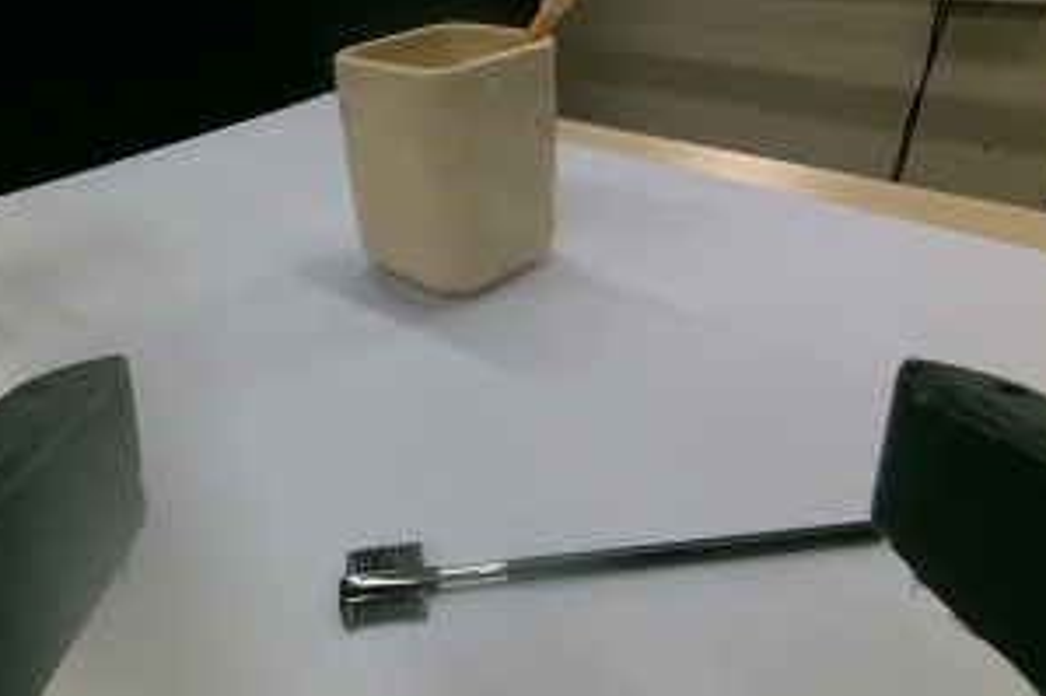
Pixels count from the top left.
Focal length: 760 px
The cream square cup has a width of 0.098 m.
In the real scene, the cream square cup at pixel (446, 89) and the thin black stick-like brush at pixel (390, 585) are separated by 0.196 m, point to point.
The camera is separated from the cream square cup by 0.310 m.
